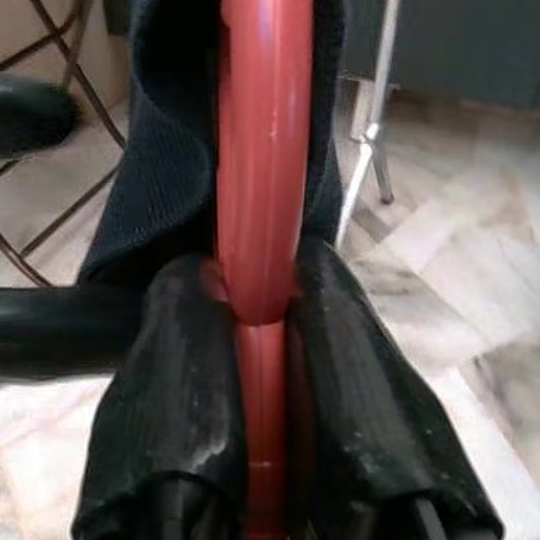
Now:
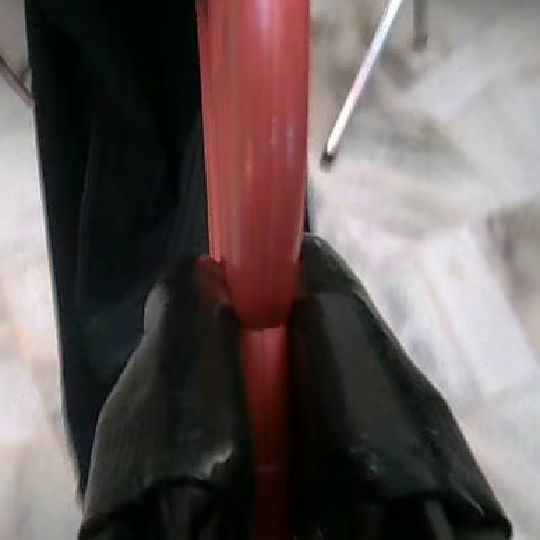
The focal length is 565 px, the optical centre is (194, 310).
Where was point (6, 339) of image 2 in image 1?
[5, 515]
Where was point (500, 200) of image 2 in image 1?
[484, 340]
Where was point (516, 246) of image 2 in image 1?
[507, 385]
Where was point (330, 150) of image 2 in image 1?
hidden
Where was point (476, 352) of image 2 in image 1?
hidden
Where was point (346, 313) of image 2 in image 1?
on the gripper
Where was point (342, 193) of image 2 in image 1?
hidden
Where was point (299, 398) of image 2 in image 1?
on the gripper
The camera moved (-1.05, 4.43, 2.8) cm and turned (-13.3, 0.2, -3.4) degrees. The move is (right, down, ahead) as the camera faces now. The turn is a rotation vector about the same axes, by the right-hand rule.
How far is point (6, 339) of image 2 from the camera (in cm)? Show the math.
Match in image 1: (5, 515)
Lens distortion: small
Without the rotation = (5, 515) rotated by (13.3, -0.2, 3.4) degrees = (5, 365)
Parallax in y = 365 - 339 = 26 px
Pixels from centre = 365 - 310 = 55 px
Depth = (focal length · move down - pixels from centre · move ahead) / parallax = (565 · 4.43 - 55 · 2.8) / 26 = (2502.95 - 154) / 26 = 2348.95 / 26 = 90.3 cm
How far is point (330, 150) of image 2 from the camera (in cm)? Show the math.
Match in image 1: hidden, so can't triangulate
Estimated depth ≈ 104.7 cm
